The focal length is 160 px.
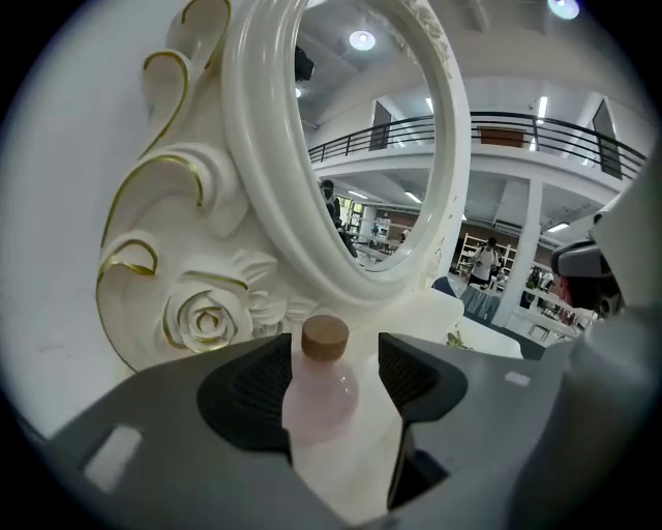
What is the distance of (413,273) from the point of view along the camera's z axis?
32.4 centimetres

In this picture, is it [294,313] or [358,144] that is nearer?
[294,313]

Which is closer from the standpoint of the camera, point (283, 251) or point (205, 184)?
point (205, 184)

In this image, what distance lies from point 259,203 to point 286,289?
0.236 ft

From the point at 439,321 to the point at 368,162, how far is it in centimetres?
392.5

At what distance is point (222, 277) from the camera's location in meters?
0.088

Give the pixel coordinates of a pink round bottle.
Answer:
(322, 398)

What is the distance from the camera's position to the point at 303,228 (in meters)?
0.112

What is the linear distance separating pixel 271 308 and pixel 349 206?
436.4cm

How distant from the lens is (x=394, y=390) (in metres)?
0.067

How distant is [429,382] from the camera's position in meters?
0.045

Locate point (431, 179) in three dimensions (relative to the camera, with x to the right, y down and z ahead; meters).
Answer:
(0.278, -0.237, 0.365)

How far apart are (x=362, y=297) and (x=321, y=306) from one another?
2.22 inches

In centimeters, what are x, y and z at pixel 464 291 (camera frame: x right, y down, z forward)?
(237.0, 49.8, 229.2)

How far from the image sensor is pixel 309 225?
0.114m

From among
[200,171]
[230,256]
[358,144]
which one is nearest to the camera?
[200,171]

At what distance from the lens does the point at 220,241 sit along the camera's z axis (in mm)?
84

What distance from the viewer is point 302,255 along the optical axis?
0.119m
